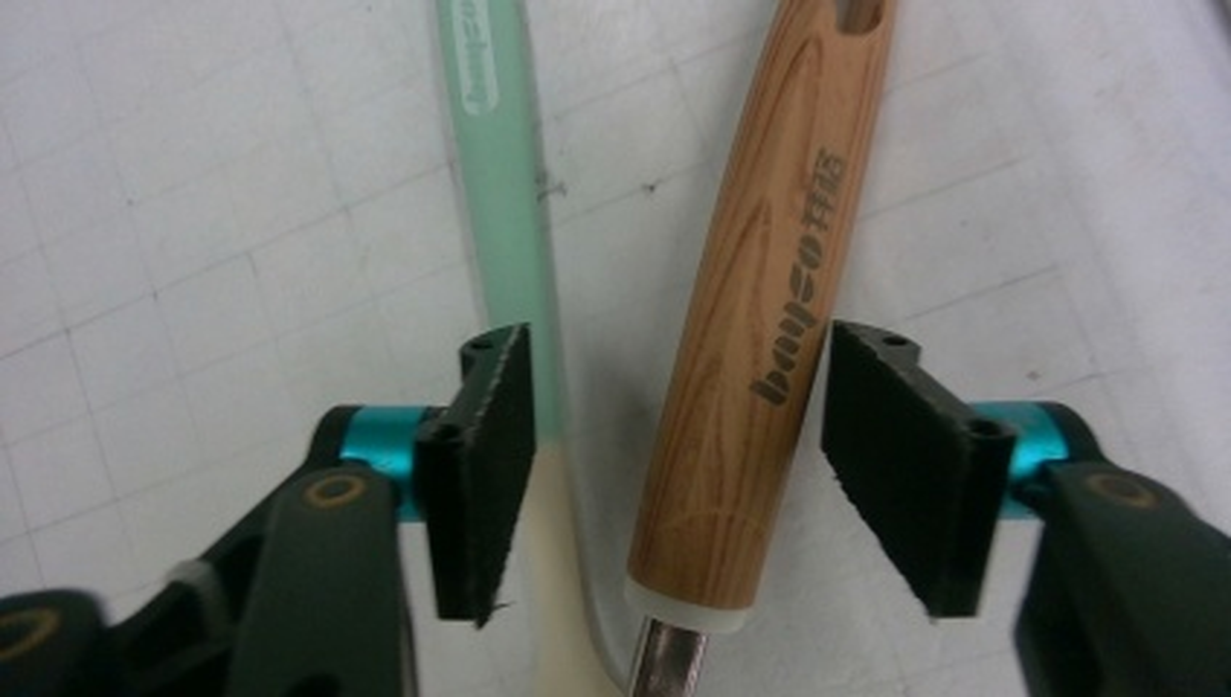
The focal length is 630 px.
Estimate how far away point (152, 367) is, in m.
0.135
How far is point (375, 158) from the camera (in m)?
0.127
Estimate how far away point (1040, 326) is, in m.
0.107
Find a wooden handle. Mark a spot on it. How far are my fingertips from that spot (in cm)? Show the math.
Where the fingertips would meet: at (665, 384), depth ~ 11.2 cm
Wooden handle: at (788, 198), depth ~ 9.5 cm
Forward = object depth - fingertip depth = 9.5 - 11.2 = -1.7 cm
Right of the fingertips ~ 1.7 cm
Down from the fingertips ~ -2.9 cm
Total distance = sqrt(forward**2 + right**2 + down**2) = sqrt((-1.7)**2 + 1.7**2 + (-2.9)**2) = 3.8 cm
